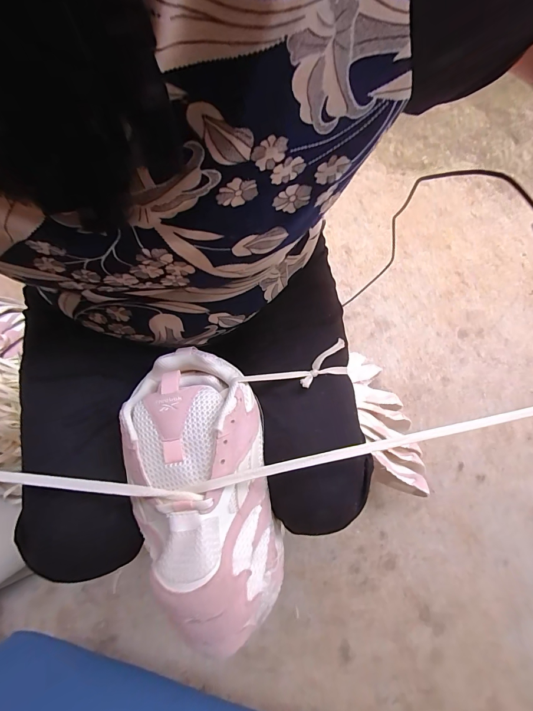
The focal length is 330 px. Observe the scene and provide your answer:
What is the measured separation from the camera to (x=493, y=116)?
116.7 cm

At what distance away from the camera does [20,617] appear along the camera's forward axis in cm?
65.5

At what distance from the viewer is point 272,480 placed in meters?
0.331

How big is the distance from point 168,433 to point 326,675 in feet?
2.203

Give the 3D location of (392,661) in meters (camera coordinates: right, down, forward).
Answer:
(0.245, 0.595, 0.648)

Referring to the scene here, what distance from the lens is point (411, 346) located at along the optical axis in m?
0.869

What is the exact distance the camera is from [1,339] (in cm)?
67.1

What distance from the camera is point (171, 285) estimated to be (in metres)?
0.263

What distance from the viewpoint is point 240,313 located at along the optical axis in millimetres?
339

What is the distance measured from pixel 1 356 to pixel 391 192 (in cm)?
111.4

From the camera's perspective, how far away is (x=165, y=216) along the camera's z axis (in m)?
0.210

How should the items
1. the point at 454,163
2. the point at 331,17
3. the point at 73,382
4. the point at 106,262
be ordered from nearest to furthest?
the point at 331,17 < the point at 106,262 < the point at 73,382 < the point at 454,163

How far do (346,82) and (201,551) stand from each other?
31.8 cm

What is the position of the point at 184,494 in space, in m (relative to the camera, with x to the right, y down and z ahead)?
(-0.066, 0.111, 0.266)

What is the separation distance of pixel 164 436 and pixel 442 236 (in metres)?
1.036

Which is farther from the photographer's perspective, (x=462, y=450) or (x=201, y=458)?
(x=462, y=450)

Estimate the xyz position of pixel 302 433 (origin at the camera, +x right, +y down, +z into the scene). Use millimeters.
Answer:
(34, 73, 313)

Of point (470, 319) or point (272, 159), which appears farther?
point (470, 319)

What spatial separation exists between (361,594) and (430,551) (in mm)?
175

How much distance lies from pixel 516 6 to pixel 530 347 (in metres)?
0.919

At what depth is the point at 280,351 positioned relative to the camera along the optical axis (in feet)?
1.176

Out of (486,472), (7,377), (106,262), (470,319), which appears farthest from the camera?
(470,319)

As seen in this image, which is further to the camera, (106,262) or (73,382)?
(73,382)
